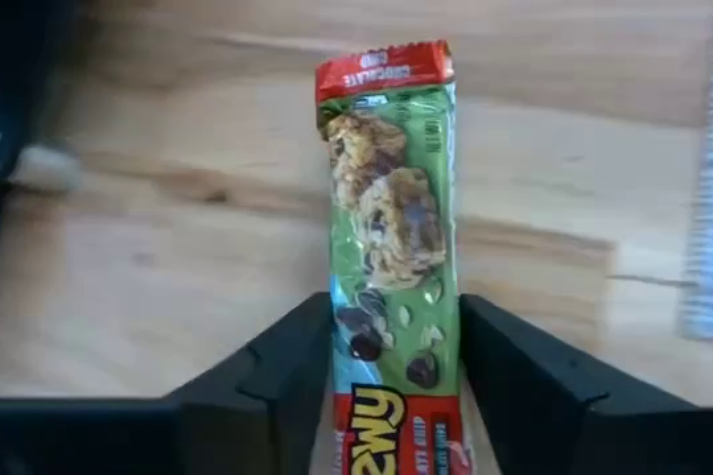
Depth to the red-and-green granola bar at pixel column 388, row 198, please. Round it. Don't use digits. four inches
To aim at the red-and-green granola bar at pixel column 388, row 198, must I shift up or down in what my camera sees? up
